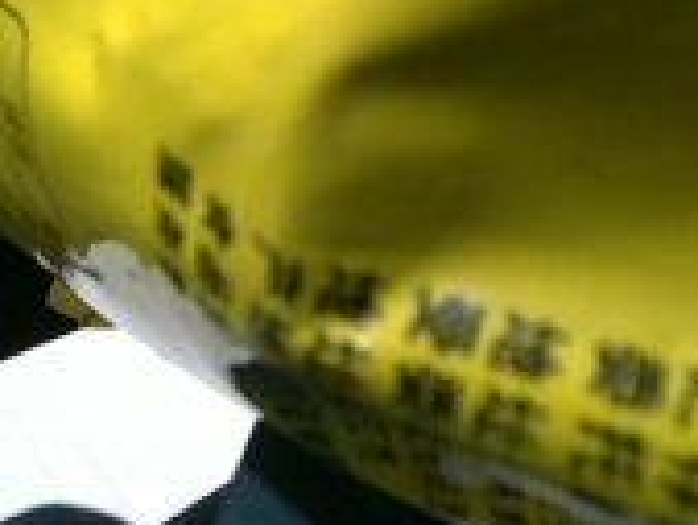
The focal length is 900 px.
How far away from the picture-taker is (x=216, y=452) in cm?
34.5

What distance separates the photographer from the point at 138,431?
14.36 inches

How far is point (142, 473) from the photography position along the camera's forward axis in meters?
0.340

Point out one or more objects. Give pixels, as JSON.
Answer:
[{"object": "printed yellow film", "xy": [629, 97]}]

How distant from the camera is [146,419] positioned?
0.372 m

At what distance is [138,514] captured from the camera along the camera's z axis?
318 mm

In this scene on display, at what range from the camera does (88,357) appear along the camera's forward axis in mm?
425

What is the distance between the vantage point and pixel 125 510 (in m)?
0.322
